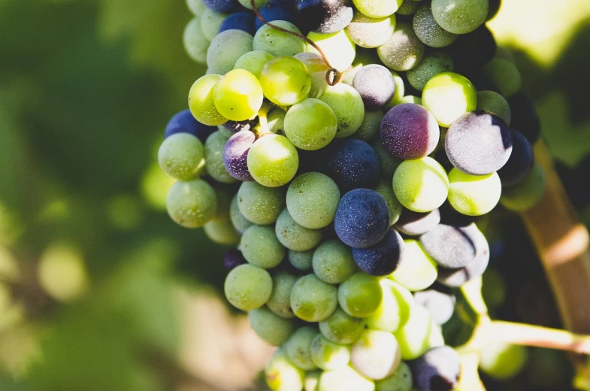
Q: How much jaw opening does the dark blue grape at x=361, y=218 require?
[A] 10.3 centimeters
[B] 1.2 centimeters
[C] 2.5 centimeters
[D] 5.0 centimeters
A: B
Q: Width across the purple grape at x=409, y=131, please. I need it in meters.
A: 0.013 meters
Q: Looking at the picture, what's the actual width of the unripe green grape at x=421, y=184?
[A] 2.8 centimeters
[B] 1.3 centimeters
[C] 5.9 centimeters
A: B
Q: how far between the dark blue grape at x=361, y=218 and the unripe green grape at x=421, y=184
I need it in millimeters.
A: 17 millimeters
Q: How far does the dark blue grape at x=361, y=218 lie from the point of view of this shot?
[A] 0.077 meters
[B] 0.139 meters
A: B
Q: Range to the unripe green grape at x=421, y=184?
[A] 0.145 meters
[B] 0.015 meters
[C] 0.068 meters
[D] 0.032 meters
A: A
